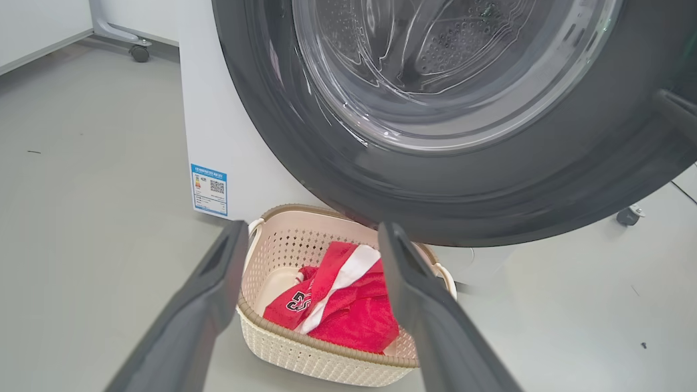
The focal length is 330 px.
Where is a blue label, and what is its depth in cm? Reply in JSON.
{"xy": [209, 190], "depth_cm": 56.8}
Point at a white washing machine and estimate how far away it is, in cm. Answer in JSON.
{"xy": [212, 110], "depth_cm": 48.0}
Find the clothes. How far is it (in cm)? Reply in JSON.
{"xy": [352, 317], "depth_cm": 42.3}
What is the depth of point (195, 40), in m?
0.42
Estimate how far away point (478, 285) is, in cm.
61.5
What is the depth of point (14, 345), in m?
0.37
